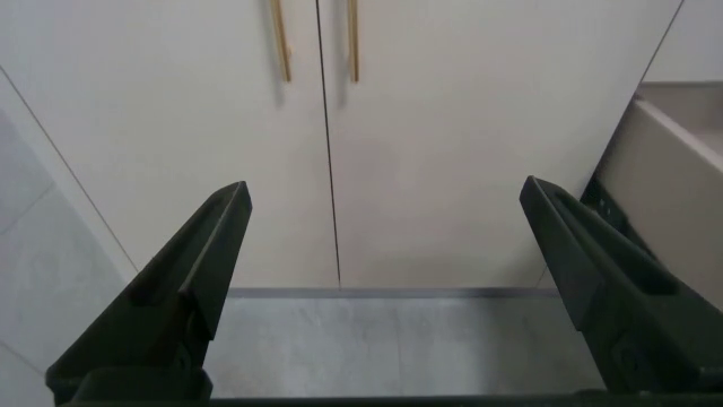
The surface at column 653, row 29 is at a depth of 16 inches.
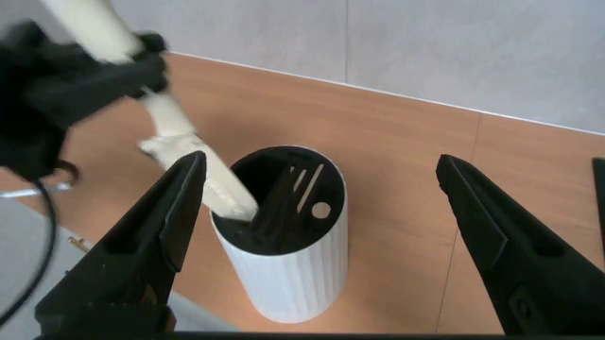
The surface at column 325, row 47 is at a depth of 28 inches.
